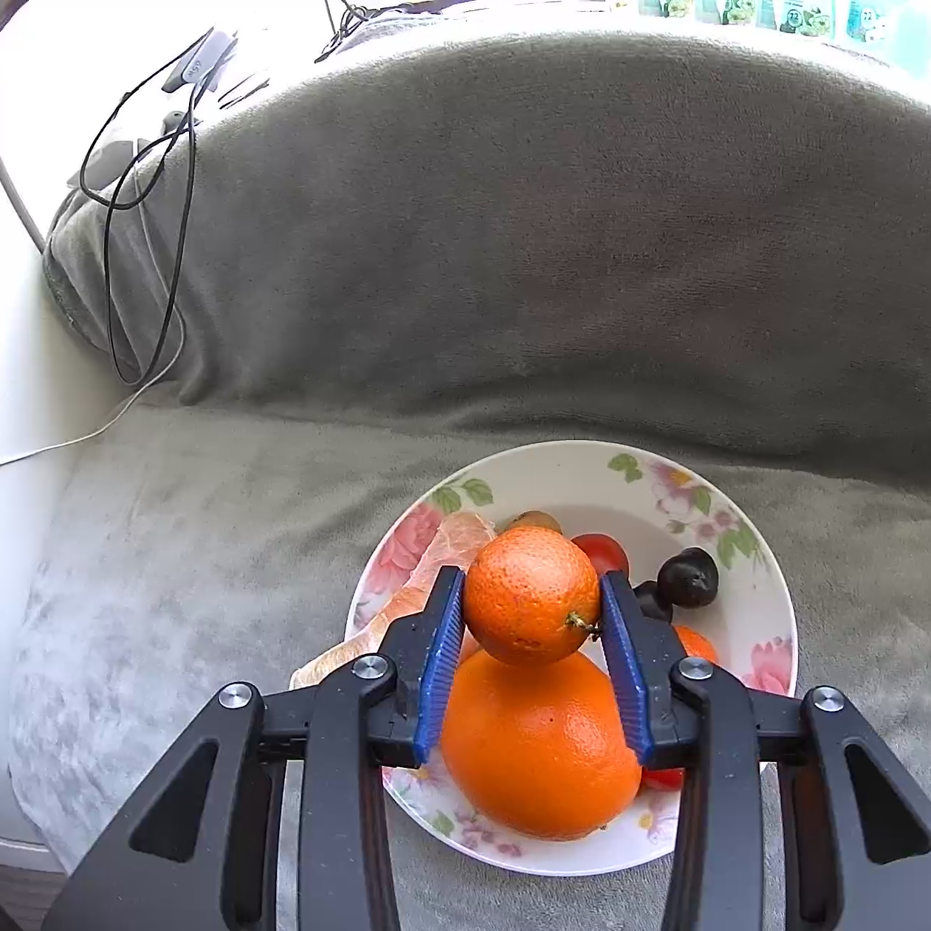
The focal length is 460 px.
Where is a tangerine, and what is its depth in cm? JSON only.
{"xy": [528, 591], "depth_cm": 10.3}
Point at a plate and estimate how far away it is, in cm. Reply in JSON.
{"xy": [569, 472], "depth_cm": 19.9}
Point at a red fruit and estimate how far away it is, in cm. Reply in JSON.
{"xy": [602, 550], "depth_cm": 17.5}
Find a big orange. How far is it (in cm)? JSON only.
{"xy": [536, 746], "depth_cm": 11.1}
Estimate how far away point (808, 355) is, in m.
0.173
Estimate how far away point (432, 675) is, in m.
0.078
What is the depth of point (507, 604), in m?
0.102
